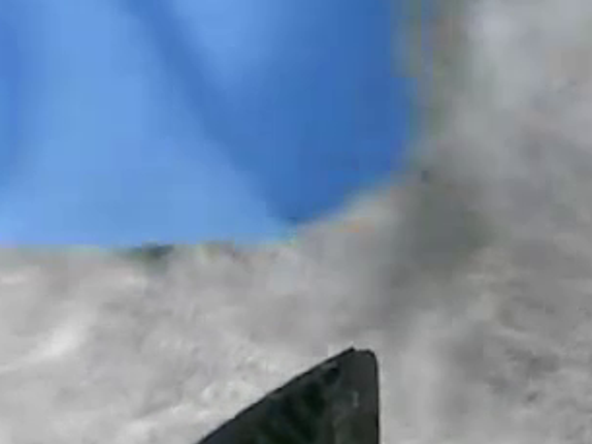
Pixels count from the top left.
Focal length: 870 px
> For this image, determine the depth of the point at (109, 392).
0.14 m.
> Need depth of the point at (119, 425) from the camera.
0.14 m.
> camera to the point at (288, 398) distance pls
0.11 m.
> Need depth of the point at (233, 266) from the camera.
0.13 m.
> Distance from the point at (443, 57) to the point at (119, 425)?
0.07 m.
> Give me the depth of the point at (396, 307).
0.13 m.
